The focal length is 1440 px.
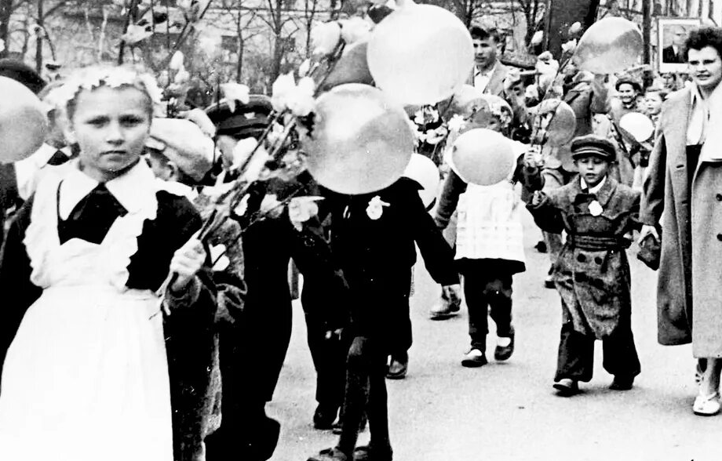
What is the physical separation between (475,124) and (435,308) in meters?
2.97

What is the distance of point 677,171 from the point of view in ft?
25.1

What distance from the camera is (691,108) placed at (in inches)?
302

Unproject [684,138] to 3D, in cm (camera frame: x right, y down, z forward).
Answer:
(172, -49, 764)

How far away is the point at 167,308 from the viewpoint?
12.4 feet

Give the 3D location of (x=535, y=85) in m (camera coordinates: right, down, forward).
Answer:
(1.08, -0.90, 8.87)

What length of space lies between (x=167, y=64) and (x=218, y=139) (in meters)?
0.77

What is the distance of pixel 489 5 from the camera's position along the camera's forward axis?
85.6ft

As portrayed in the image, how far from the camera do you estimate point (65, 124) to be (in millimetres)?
3920

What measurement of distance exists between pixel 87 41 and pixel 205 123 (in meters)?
0.91

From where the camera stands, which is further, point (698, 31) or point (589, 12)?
point (589, 12)

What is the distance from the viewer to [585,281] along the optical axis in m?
8.03

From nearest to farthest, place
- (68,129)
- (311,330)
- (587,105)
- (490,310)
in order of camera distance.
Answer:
(68,129) < (311,330) < (490,310) < (587,105)

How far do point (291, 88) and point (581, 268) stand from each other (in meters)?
4.58

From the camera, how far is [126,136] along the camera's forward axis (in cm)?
380

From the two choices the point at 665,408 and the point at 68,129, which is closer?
the point at 68,129

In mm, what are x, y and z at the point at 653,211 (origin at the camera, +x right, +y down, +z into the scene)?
(1589, -104, 7803)

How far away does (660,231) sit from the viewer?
25.6ft

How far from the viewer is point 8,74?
6368 mm

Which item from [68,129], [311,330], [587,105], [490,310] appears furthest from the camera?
[587,105]

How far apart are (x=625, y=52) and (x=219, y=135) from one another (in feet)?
9.80

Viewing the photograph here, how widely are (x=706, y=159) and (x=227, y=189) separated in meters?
4.32

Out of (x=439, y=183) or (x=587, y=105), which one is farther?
(x=587, y=105)
